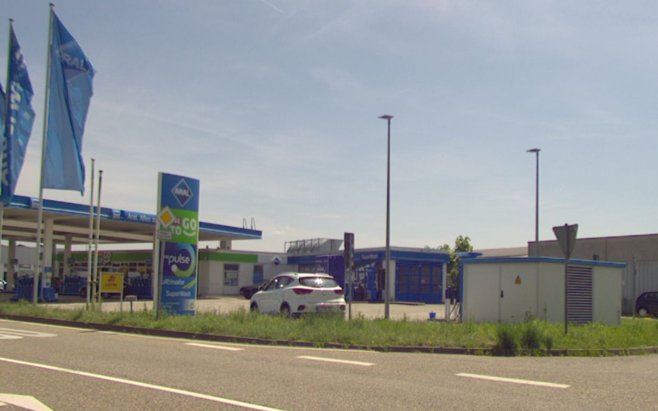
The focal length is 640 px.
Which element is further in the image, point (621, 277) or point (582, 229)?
point (621, 277)

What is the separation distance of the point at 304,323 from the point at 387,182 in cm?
558

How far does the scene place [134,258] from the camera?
5746cm

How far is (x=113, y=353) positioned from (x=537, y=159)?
16970mm

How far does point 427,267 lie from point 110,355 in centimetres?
3690

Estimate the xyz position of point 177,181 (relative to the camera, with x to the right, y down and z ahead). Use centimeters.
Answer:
(-398, -59, 1681)

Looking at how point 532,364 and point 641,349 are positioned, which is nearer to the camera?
point 532,364

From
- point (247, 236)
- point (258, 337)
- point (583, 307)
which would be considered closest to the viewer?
point (258, 337)

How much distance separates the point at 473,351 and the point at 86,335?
881 centimetres

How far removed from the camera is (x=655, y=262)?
36.5 m

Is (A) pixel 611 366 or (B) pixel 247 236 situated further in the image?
(B) pixel 247 236

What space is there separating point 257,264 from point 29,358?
4459cm

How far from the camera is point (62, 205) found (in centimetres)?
3628

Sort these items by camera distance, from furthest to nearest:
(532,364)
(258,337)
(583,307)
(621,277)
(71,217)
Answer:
1. (71,217)
2. (621,277)
3. (583,307)
4. (258,337)
5. (532,364)

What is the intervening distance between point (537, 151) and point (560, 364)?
1379 centimetres

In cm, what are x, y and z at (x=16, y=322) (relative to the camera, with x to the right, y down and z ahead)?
(-894, 326, 1801)

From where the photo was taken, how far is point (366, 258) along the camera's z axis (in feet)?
153

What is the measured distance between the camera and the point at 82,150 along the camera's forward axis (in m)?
21.5

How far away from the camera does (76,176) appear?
21.1 meters

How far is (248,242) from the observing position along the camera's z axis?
5177cm

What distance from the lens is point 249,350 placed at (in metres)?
12.1

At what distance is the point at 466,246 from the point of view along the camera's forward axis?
4934cm

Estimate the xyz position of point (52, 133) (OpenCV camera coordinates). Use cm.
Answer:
(-909, -228, 2111)
